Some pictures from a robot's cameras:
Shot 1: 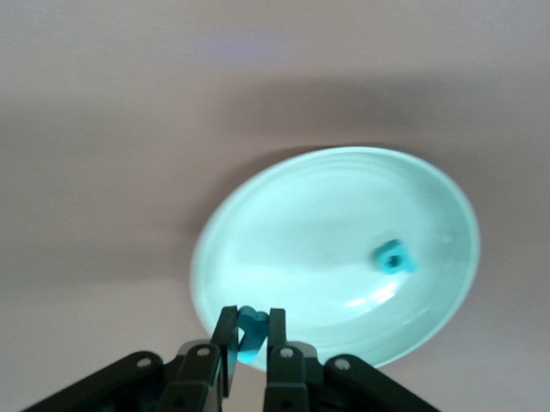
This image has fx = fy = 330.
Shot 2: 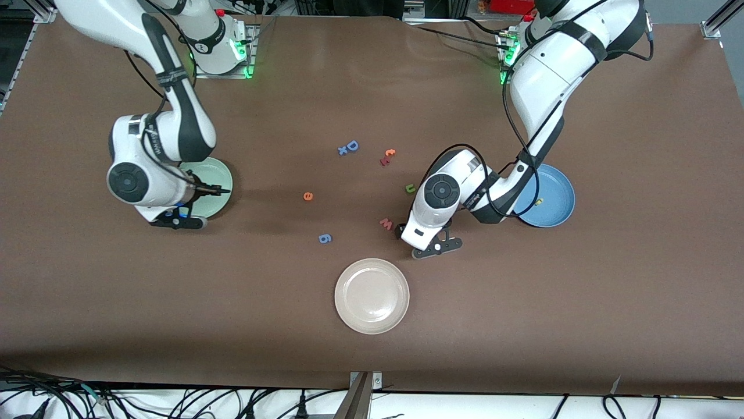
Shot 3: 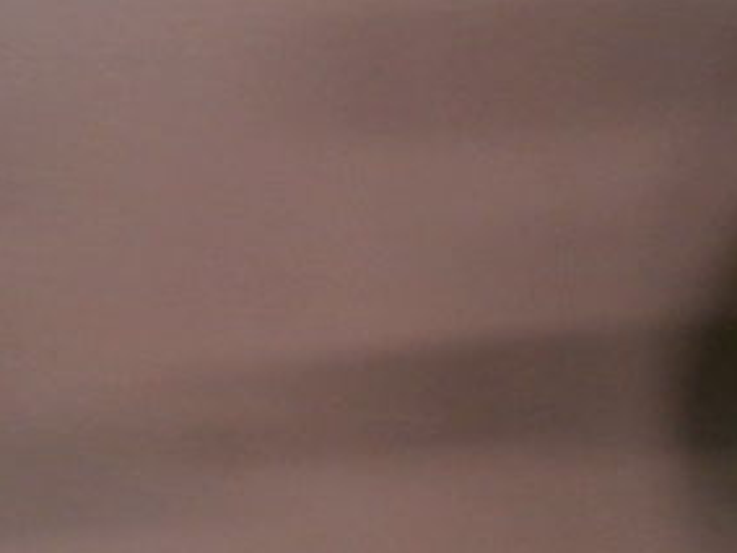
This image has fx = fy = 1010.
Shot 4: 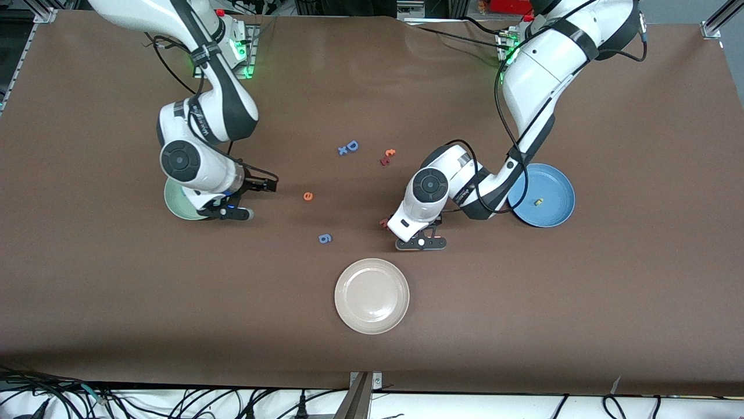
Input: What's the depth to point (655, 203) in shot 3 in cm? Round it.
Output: 24 cm.
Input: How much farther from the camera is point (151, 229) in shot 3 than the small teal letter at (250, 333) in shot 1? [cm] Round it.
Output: 10 cm.
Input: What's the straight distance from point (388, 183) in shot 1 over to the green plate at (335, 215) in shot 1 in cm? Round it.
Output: 4 cm.
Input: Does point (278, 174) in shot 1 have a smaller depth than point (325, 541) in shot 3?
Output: Yes.
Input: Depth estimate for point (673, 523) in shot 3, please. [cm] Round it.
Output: 27 cm.
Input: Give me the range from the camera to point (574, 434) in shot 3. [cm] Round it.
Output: 26 cm.
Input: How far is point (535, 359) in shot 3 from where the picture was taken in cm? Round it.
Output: 26 cm.
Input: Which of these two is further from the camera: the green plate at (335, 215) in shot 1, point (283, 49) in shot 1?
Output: The green plate at (335, 215) in shot 1.
